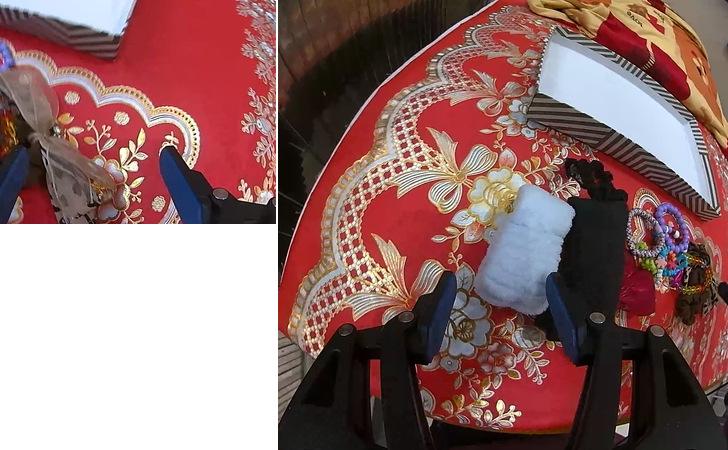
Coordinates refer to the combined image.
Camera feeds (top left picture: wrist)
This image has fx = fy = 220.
### Which is the closer of the two, pixel <142, 20> or the sheer beige bow at <52, 135>?
the sheer beige bow at <52, 135>

### how much further is pixel <150, 122> than pixel <5, 107> from the cam
2.2 inches

### What's the distance from my viewpoint to pixel <248, 33>?
10.8 inches

### Determine whether pixel <119, 108> is positioned farther from the camera than pixel <227, 7>.
nope

### Quick one: depth of pixel <112, 64>?
7.7 inches

